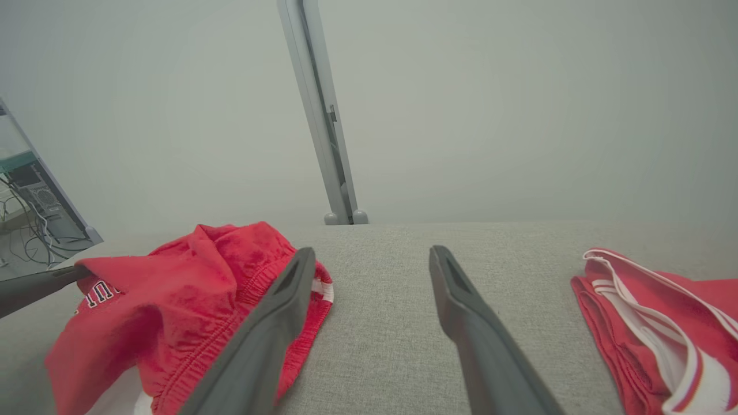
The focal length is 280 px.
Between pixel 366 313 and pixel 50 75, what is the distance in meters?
1.08

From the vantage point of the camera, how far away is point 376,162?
0.67m

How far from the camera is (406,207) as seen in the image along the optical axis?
2.346 feet

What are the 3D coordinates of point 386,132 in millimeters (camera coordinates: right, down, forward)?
(42, -164, 630)

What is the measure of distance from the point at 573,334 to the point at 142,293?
30.7 cm

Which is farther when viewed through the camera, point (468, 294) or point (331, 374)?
point (331, 374)

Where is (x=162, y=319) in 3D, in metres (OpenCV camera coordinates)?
(-0.133, 0.073, 0.183)

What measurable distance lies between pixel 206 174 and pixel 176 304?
70.3 centimetres

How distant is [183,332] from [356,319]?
134 millimetres

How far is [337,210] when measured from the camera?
2.499ft

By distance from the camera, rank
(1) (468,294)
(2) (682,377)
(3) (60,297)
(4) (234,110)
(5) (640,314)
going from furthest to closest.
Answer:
(4) (234,110), (3) (60,297), (5) (640,314), (2) (682,377), (1) (468,294)

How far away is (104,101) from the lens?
0.73 m

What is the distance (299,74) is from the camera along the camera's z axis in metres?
0.60

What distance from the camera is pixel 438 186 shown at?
0.66 meters

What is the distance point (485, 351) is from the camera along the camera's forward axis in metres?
0.07

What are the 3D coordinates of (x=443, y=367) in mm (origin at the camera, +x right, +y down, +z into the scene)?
(55, 114, 204)

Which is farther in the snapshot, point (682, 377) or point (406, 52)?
point (406, 52)

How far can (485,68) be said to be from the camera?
0.52 metres

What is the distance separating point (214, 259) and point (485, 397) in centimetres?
20.2

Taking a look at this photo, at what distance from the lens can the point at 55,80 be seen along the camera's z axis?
733 mm

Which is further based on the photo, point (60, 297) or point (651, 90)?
point (651, 90)

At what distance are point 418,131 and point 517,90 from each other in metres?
0.20

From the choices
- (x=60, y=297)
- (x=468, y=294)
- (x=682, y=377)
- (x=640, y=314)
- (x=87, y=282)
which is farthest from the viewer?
(x=60, y=297)
